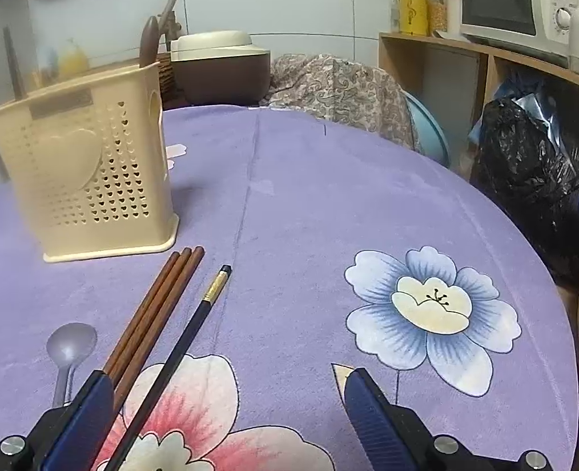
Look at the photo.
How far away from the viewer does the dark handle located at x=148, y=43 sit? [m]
It's roughly 0.237 meters from the lens.
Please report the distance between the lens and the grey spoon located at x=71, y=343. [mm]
197 millimeters, roughly.
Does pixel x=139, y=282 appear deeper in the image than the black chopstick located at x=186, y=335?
Yes
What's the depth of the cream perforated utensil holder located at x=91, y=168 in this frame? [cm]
That's 23.5 centimeters.
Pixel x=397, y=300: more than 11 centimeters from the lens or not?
Yes
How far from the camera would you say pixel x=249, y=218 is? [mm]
332 millimeters or so.
